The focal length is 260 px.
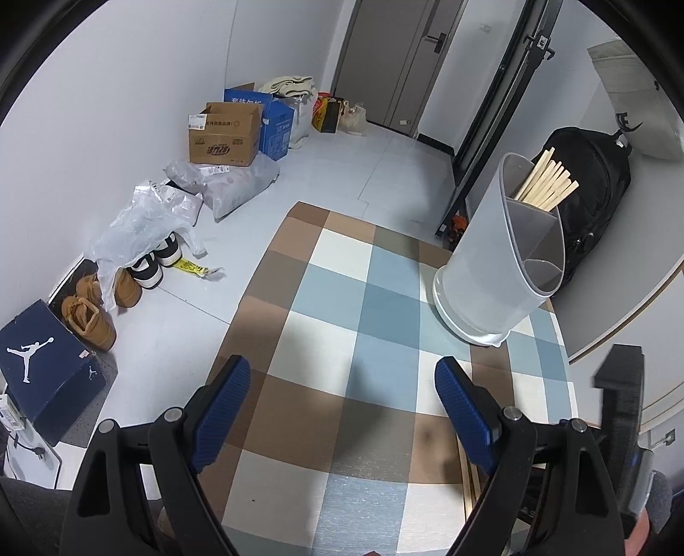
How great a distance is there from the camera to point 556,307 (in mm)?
433

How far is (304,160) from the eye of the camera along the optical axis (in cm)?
126.4

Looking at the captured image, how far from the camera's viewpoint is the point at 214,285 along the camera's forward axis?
0.705 m

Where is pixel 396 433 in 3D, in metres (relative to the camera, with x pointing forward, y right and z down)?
(0.185, 0.043, 0.113)

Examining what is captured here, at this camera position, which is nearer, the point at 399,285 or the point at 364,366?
the point at 364,366

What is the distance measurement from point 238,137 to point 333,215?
2.428 feet

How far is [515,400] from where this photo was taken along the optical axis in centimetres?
22.5

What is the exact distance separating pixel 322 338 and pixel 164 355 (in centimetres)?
55.3

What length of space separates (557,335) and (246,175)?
103.4 cm

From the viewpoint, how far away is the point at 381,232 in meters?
0.336

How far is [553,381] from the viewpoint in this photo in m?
0.250

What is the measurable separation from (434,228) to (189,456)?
1.248 meters

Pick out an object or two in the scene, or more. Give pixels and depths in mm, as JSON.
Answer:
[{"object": "holder", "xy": [500, 265], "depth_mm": 187}]

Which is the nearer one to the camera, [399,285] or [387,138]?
[399,285]

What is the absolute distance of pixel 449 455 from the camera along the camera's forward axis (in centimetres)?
17.9

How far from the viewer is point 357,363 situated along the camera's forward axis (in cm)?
21.7

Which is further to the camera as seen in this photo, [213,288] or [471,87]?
[471,87]

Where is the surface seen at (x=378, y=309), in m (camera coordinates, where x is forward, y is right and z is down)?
(0.258, 0.036, 0.017)
